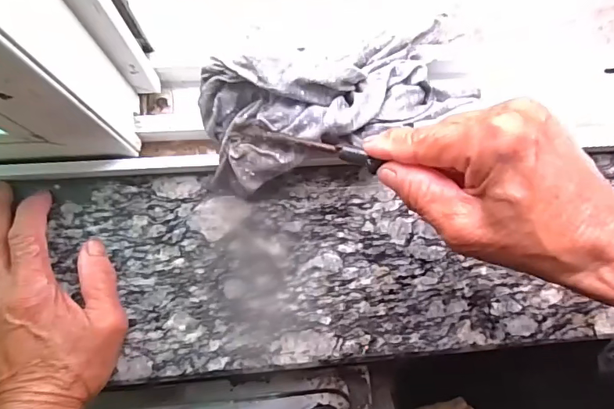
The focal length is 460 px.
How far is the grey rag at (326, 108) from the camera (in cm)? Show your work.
Endpoints: (201, 119), (440, 21)
Actual span: about 17.0 cm
Span in pixels = sqrt((440 - 201)^2 + (119 - 21)^2) = 258 px
Distance from the camera = focal length * actual span / span in pixels = 460 * 17.0 / 258 = 30.3 cm
